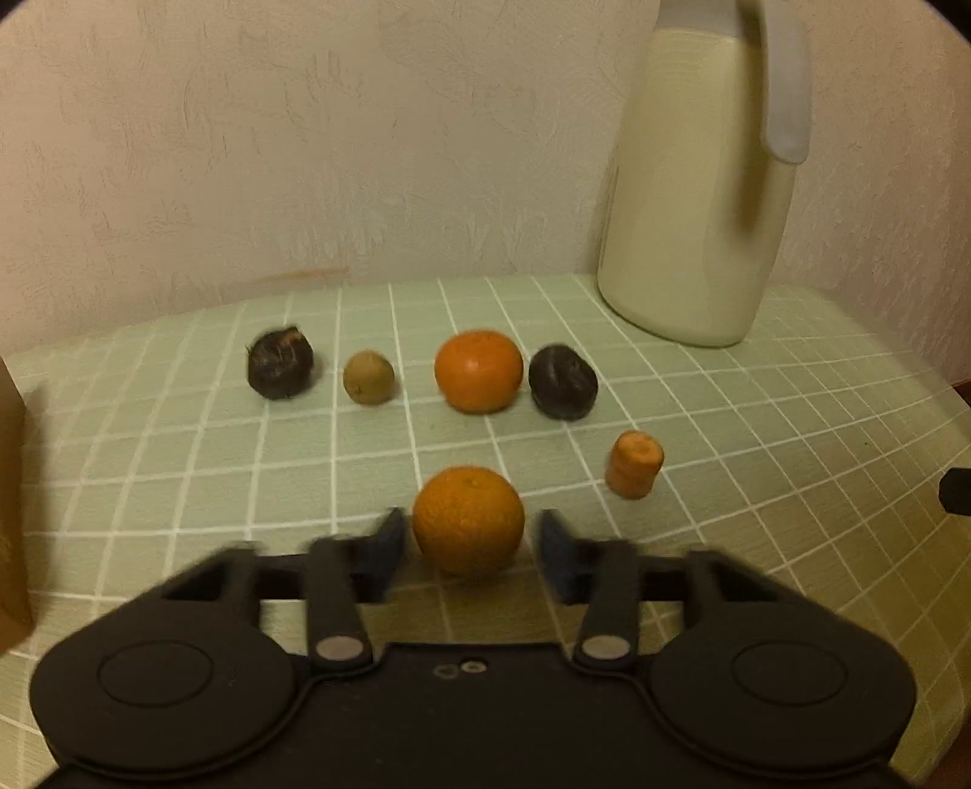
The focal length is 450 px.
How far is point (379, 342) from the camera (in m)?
0.271
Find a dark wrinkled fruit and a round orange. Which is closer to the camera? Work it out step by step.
Dark wrinkled fruit: at (564, 387), depth ≈ 21.3 cm
Round orange: at (466, 516), depth ≈ 13.5 cm
Depths: 13.5 < 21.3
Closer to the camera: round orange
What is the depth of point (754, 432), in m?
0.227
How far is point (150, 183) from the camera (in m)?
0.245
